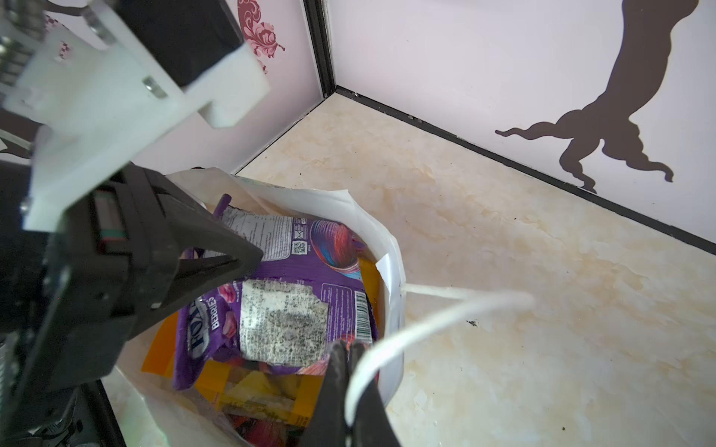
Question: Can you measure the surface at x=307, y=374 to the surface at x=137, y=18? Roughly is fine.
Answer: 201 millimeters

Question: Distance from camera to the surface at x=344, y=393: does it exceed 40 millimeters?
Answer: Yes

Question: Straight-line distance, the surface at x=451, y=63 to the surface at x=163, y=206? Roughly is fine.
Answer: 537 millimeters

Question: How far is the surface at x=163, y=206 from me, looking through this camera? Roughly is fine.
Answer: 114 millimeters

